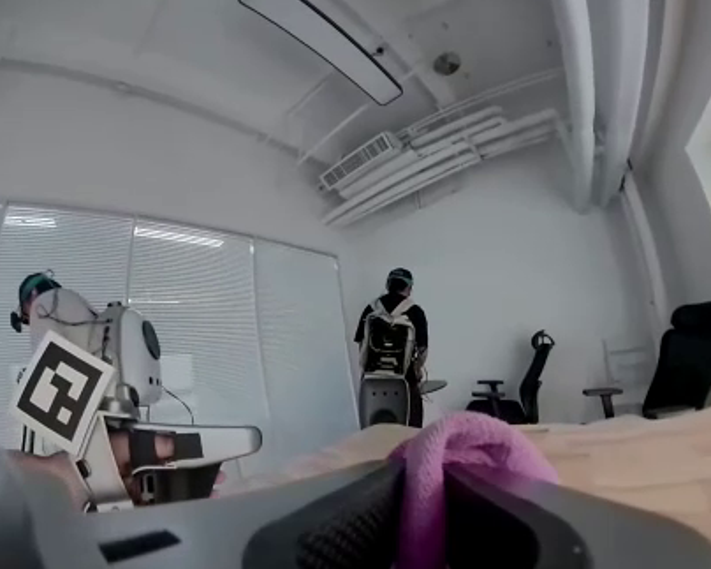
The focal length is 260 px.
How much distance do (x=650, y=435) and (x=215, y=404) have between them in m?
2.62

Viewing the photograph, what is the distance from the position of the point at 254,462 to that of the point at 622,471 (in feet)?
8.46

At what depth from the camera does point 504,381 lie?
6.566ft

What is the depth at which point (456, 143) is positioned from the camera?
220.9 centimetres

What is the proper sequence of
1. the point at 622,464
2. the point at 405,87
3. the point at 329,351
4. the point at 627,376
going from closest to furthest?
1. the point at 622,464
2. the point at 627,376
3. the point at 405,87
4. the point at 329,351

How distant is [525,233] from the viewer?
210.0 cm

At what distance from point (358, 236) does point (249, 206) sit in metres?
1.41

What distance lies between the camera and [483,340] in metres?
2.21

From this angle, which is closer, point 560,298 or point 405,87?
point 560,298

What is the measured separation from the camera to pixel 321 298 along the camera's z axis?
9.982ft

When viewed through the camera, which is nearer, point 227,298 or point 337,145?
point 227,298

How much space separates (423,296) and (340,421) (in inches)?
64.72

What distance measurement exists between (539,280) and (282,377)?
2529 mm

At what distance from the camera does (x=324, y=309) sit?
3.03 meters

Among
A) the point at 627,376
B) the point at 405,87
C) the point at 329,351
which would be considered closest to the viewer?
the point at 627,376

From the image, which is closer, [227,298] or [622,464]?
[622,464]

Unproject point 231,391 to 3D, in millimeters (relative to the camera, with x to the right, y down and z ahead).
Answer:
(-1099, 873, 2161)

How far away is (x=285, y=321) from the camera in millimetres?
2689

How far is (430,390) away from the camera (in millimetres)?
1809

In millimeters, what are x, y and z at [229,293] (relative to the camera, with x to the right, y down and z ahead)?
(-1133, 56, 2405)

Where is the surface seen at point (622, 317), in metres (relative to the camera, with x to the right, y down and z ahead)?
(2.031, 0.180, 1.398)

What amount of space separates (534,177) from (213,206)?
117.42 inches

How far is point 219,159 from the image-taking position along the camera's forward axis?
2585 millimetres
